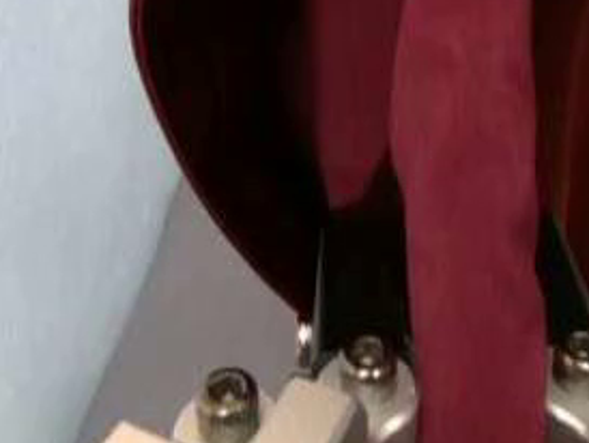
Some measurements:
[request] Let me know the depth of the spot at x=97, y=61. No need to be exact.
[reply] 68 cm
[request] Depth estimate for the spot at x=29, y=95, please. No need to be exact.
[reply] 62 cm
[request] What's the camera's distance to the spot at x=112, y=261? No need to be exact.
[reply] 71 cm
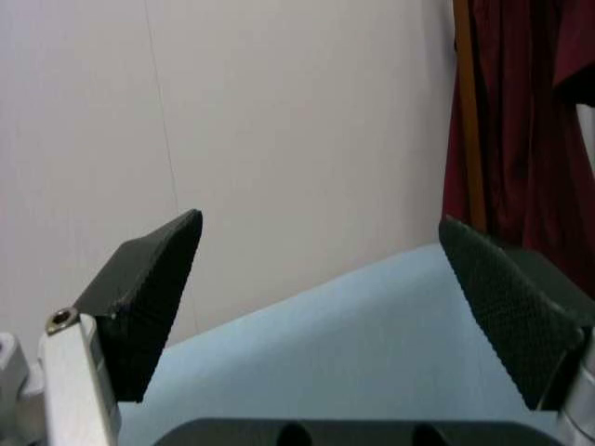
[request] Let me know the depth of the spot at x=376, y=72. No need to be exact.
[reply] 75 cm
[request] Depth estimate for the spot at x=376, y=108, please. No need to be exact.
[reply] 75 cm
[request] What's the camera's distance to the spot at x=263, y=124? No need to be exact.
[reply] 64 cm
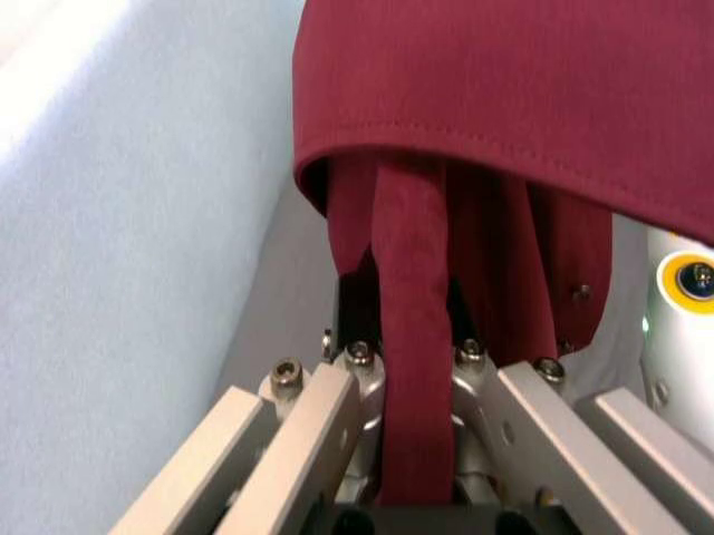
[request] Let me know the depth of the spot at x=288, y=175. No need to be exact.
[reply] 77 cm
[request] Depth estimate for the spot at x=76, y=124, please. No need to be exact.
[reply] 42 cm
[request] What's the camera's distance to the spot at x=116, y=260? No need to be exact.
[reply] 46 cm
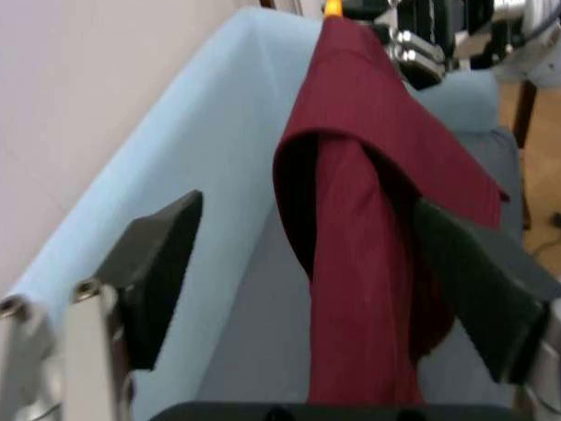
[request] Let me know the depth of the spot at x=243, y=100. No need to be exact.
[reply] 82 cm
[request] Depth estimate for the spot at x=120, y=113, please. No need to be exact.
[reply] 65 cm
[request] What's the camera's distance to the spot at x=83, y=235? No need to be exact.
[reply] 51 cm
